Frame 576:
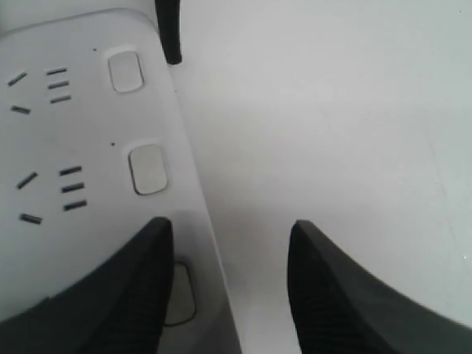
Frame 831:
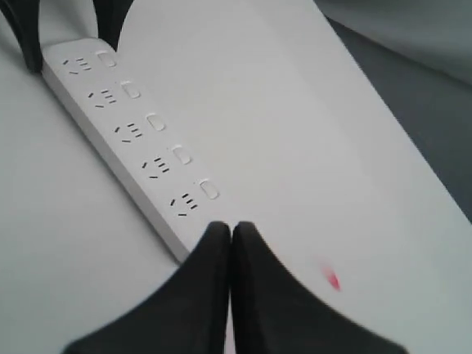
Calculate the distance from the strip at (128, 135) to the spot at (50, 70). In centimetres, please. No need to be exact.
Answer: 9 cm
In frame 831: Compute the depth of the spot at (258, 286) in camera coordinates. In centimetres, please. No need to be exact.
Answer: 8 cm
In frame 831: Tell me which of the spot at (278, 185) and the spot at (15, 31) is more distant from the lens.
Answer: The spot at (278, 185)
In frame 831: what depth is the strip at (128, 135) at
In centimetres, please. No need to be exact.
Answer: 37 cm
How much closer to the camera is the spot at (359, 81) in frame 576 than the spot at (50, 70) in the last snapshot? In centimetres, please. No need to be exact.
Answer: 19 cm
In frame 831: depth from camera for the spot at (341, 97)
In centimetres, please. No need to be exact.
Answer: 62 cm
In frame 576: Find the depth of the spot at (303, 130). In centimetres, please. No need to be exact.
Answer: 17 cm
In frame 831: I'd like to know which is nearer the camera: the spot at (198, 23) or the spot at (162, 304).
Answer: The spot at (162, 304)
